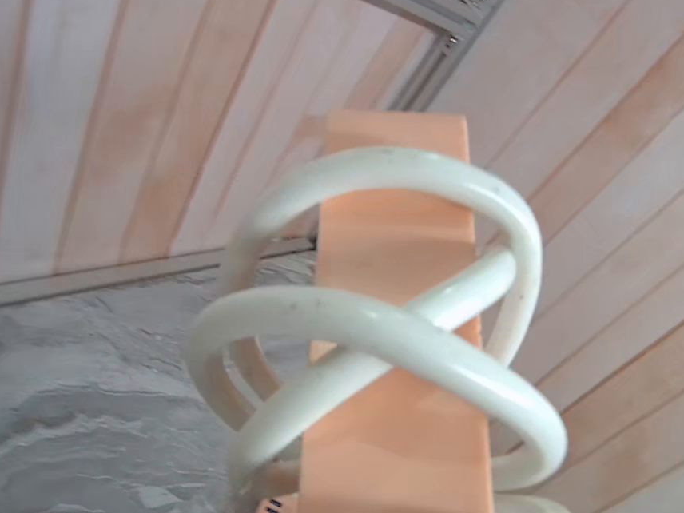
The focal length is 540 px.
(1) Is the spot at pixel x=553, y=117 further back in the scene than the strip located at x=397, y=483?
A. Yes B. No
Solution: A. Yes
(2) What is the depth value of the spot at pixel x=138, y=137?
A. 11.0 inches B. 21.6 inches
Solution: B. 21.6 inches
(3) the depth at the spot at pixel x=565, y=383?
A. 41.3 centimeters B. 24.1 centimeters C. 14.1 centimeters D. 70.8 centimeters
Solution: D. 70.8 centimeters
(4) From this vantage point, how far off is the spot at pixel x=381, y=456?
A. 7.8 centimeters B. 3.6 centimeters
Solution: A. 7.8 centimeters
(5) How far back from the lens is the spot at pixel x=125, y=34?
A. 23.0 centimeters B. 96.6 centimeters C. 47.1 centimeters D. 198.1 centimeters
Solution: C. 47.1 centimeters
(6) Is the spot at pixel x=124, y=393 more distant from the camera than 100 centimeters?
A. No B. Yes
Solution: A. No
